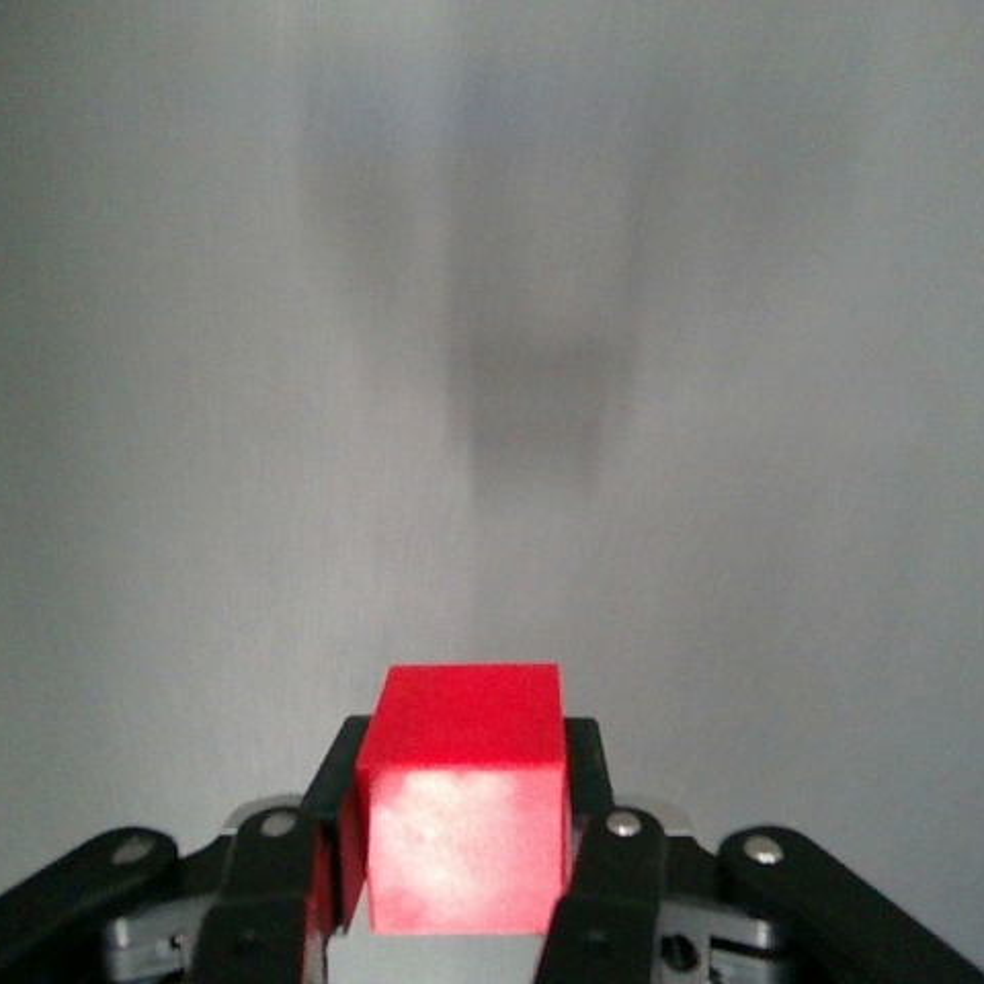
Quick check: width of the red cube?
~3.3 centimeters.

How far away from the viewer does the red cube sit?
~12.7 centimeters.

